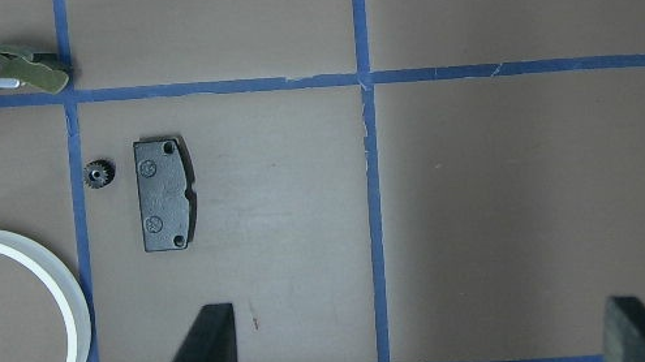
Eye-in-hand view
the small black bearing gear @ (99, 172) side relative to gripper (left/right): left
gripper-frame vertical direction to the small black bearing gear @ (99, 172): down
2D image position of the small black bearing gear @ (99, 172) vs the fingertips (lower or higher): higher
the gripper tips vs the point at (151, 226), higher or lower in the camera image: lower
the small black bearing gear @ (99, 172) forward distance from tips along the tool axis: 31.5 cm
